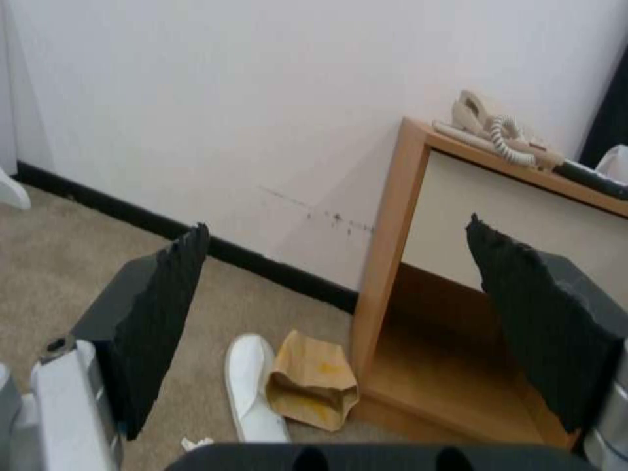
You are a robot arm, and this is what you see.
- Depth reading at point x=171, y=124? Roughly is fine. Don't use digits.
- Eight hundred sixty-eight millimetres
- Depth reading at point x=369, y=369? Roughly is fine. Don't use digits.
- Six hundred fifty-six millimetres
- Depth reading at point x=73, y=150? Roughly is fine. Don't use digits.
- Nine hundred thirty-five millimetres
